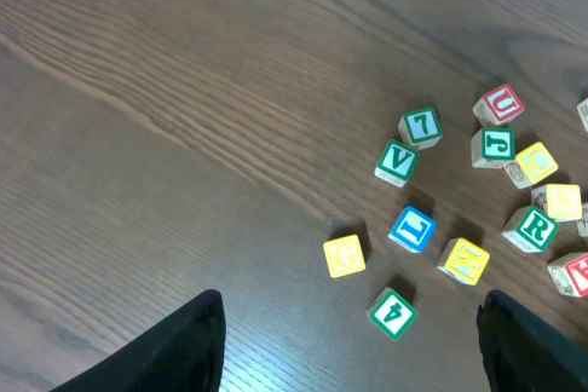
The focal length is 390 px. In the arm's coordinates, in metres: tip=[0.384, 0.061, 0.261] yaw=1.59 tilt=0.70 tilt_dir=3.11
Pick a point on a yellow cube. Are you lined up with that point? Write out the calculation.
Yellow cube: pixel (344, 258)
Where the gripper would land if lowered straight down: (334, 283)
Gap right in the picture: about 0.008 m
Gap up in the picture: about 0.021 m
Picture right, in the arm's axes = (cos(yaw), sin(yaw)) = (cos(1.59), sin(1.59)) = (-0.019, 1.000)
Picture up, in the arm's axes = (-sin(yaw), cos(yaw)) = (-1.000, -0.019)
Move = gap right * picture right + gap up * picture up = 0.008 * (-0.019, 1.000) + 0.021 * (-1.000, -0.019) = (-0.021, 0.008) m
Goal = tip + move = (0.384, 0.061) + (-0.021, 0.008) = (0.363, 0.069) m
Length of the move = sqrt((-0.021)^2 + 0.008^2) = 0.022 m
Lined up (within 0.02 m)? 0.022 >= 0.02, so no
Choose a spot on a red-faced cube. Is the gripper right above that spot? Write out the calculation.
Red-faced cube: pixel (497, 108)
Where the gripper would land if lowered straight down: (334, 283)
Gap right in the picture: about 0.148 m
Gap up in the picture: about 0.158 m
Picture right, in the arm's axes = (cos(yaw), sin(yaw)) = (cos(1.59), sin(1.59)) = (-0.019, 1.000)
Picture up, in the arm's axes = (-sin(yaw), cos(yaw)) = (-1.000, -0.019)
Move = gap right * picture right + gap up * picture up = 0.148 * (-0.019, 1.000) + 0.158 * (-1.000, -0.019) = (-0.161, 0.145) m
Goal = tip + move = (0.384, 0.061) + (-0.161, 0.145) = (0.223, 0.206) m
Length of the move = sqrt((-0.161)^2 + 0.145^2) = 0.217 m
Lined up (within 0.02 m)? 0.217 >= 0.02, so no
